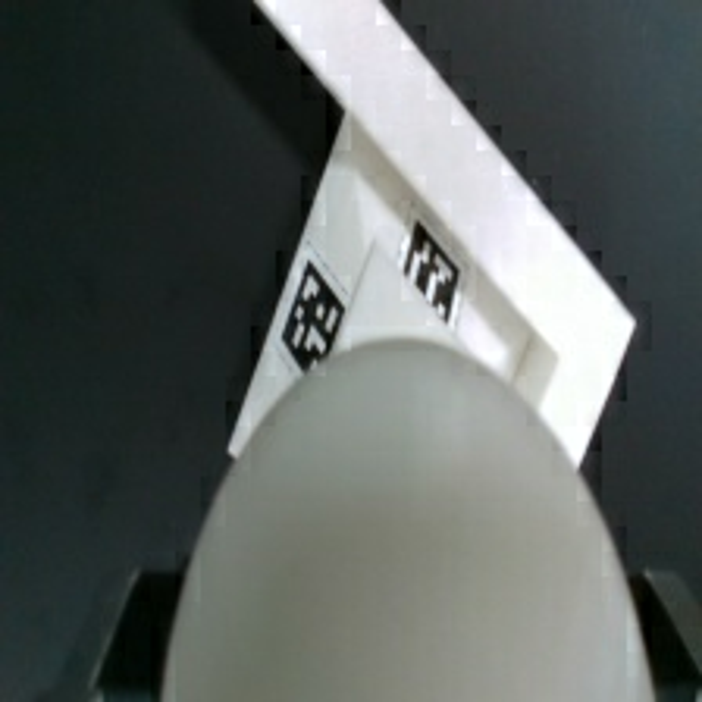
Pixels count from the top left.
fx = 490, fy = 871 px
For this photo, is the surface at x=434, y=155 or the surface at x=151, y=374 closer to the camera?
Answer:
The surface at x=434, y=155 is closest.
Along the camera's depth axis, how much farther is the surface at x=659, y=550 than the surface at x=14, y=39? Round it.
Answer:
About 4 centimeters further away.
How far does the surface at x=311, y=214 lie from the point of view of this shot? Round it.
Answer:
Somewhere near 18 centimeters.
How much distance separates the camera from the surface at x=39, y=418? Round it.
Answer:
I'd say 20 centimeters.
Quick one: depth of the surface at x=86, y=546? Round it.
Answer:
Approximately 20 centimeters.
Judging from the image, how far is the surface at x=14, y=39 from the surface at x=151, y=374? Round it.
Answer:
Straight line: 8 centimeters.
